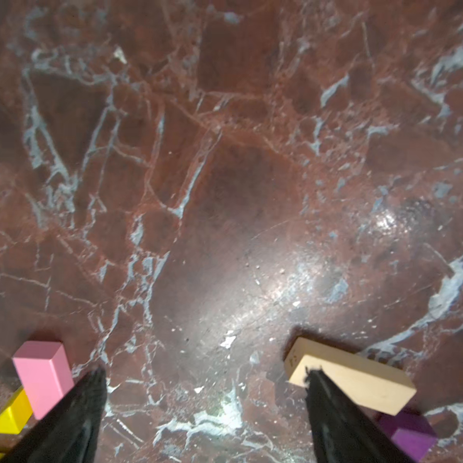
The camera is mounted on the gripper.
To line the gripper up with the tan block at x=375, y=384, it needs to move 107mm to the right.
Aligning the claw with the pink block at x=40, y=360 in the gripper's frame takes 117mm to the left and 69mm down.
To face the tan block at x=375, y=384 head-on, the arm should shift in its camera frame down.
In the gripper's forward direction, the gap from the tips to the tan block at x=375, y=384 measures 45mm.
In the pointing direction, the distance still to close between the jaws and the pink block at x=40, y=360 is 62mm.
